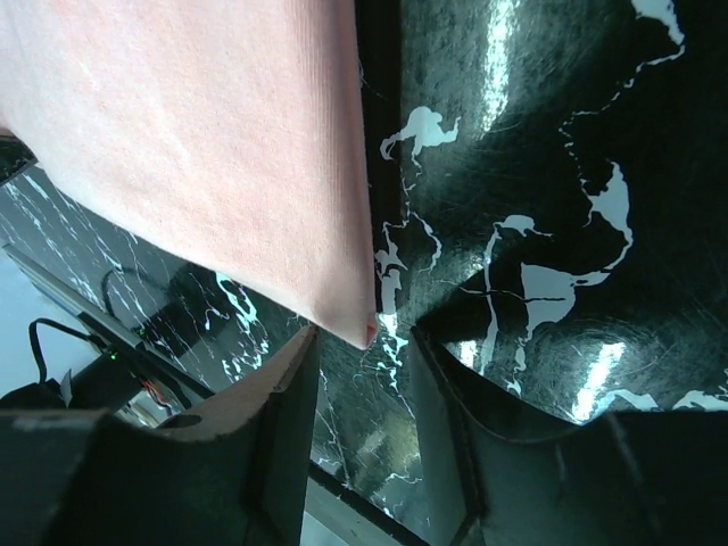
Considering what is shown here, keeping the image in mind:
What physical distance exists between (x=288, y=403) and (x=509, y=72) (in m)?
0.077

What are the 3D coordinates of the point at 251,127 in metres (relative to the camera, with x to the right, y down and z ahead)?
(-0.027, -0.035, 0.104)

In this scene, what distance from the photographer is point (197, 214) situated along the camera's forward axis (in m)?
0.144

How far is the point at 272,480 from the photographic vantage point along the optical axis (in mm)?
77

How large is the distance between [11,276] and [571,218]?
0.821 metres

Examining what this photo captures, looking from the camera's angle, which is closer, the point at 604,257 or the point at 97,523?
the point at 97,523

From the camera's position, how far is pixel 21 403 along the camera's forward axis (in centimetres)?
44.3

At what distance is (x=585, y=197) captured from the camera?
0.285 feet

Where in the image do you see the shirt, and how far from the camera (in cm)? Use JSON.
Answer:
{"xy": [193, 149], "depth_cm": 12.3}

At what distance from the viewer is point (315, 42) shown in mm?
82

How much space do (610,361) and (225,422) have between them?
0.090 metres

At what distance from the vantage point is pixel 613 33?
68mm

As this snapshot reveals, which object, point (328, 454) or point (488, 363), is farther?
point (328, 454)

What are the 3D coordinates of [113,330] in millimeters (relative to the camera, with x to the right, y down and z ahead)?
(-292, 60, 506)

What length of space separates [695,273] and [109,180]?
0.586ft

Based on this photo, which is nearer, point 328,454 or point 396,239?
point 396,239

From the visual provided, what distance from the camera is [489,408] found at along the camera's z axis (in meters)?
0.081

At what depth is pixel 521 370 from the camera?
0.426 ft
